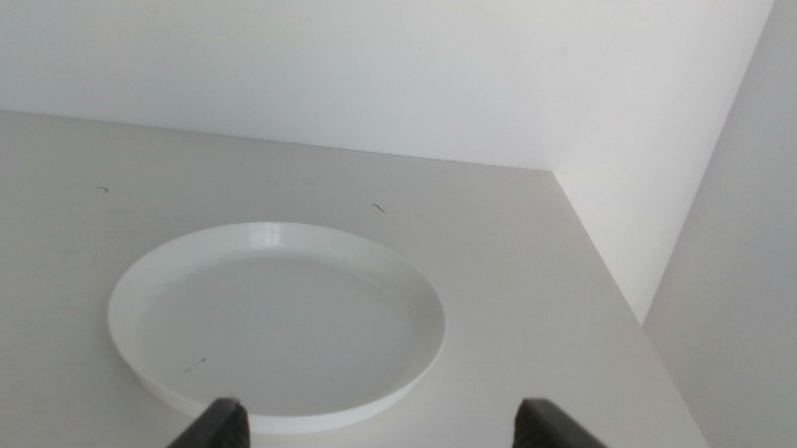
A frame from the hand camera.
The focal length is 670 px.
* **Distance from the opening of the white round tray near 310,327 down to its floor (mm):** 17 millimeters
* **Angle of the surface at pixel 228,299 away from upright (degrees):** 89 degrees
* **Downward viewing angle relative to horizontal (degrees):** 27 degrees
